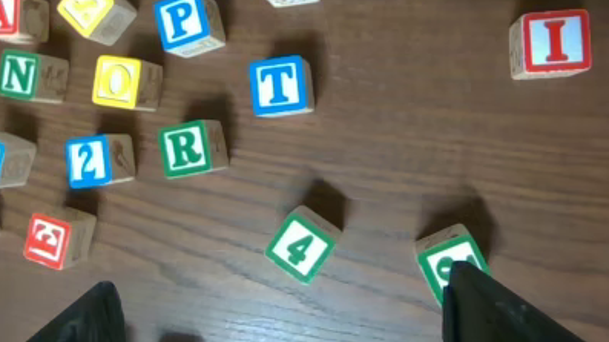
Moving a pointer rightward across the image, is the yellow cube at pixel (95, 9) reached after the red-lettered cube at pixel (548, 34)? no
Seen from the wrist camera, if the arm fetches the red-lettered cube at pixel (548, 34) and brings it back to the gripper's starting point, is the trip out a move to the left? no
